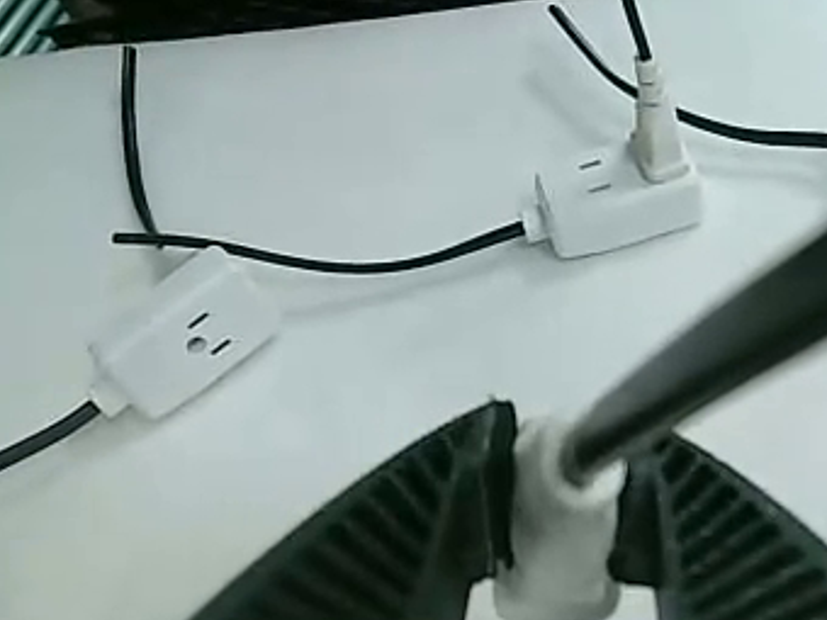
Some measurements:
Input: Measured side to side, is the small white plug near x=207, y=317 larger than 2 centimeters? (yes/no)
Output: yes
Input: How long is the small white plug near x=207, y=317 from one end to the other? [centimetres] Round it.
Output: It's about 5 centimeters long.
